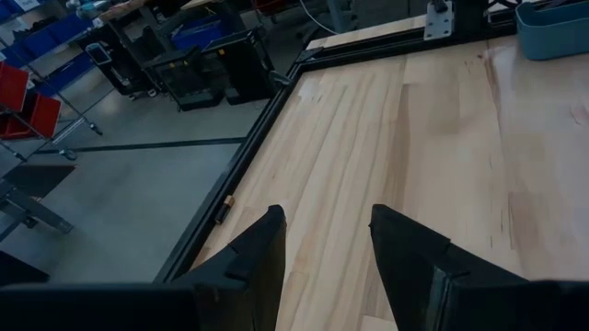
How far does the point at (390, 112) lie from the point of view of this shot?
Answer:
Approximately 50.6 centimeters.
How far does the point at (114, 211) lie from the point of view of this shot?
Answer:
Approximately 218.8 centimeters.
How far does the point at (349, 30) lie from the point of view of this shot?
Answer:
Approximately 276.3 centimeters.
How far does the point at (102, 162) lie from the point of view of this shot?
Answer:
Approximately 289.0 centimeters.
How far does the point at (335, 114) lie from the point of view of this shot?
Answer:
Approximately 56.4 centimeters.
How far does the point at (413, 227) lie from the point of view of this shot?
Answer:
Approximately 8.4 centimeters.
